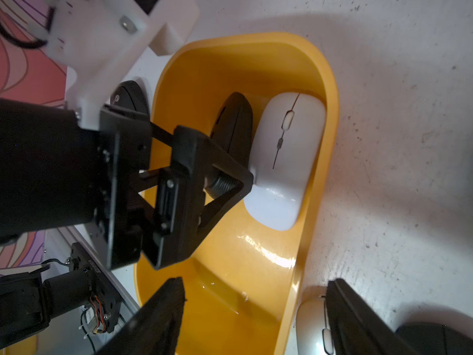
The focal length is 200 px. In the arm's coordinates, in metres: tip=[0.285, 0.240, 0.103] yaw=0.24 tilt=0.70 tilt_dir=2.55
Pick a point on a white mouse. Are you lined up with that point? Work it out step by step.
White mouse: at (287, 138)
Where the gripper would land if lowered straight down: (313, 242)
Gap right in the image ≈ -0.014 m
Gap up in the image ≈ 0.083 m
Image right, in the arm's axes = (cos(yaw), sin(yaw)) = (cos(0.24), sin(0.24)) = (0.971, 0.238)
Image up, in the arm's axes = (-sin(yaw), cos(yaw)) = (-0.238, 0.971)
Move = gap right × image right + gap up × image up = -0.014 × (0.971, 0.238) + 0.083 × (-0.238, 0.971) = (-0.033, 0.077) m
Goal = tip + move = (0.285, 0.240) + (-0.033, 0.077) = (0.252, 0.317) m
Distance to move = √((-0.033)² + 0.077²) = 0.084 m
Lined up (within 0.02 m)? 0.084 ≥ 0.02, so no
